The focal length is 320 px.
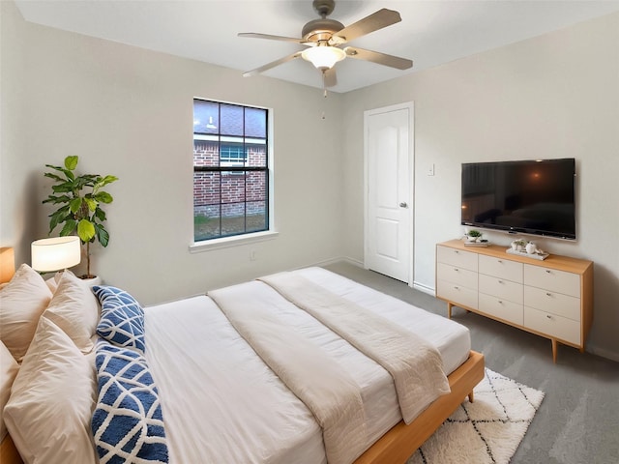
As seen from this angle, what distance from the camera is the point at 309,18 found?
249 centimetres

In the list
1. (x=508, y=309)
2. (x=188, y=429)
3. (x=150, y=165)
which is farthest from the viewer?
(x=150, y=165)

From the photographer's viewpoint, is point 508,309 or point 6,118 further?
point 508,309

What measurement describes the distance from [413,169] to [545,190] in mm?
1461

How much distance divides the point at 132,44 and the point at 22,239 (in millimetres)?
1975

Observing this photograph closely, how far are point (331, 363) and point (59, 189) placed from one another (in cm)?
254

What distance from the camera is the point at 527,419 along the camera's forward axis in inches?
74.4

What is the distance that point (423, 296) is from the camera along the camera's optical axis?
12.5 feet

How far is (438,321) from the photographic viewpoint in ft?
6.56

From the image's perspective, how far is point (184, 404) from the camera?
1.31 metres

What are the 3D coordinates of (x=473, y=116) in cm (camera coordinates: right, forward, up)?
(167, 329, 118)

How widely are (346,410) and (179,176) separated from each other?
2954 mm

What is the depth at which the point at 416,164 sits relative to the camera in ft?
12.8

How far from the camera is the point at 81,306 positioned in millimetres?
1572

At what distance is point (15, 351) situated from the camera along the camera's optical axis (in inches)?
52.4

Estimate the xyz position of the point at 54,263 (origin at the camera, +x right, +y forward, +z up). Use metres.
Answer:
(-1.76, 2.22, -0.22)

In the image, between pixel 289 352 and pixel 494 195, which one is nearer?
pixel 289 352

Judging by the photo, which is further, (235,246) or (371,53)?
(235,246)

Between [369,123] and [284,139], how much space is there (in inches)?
47.5

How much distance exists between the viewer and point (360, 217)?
4.78 m

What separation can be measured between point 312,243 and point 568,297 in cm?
300

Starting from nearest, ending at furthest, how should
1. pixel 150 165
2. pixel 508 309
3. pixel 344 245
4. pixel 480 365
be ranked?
pixel 480 365
pixel 508 309
pixel 150 165
pixel 344 245

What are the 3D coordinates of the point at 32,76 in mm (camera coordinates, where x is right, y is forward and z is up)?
(-2250, 2619, 1261)
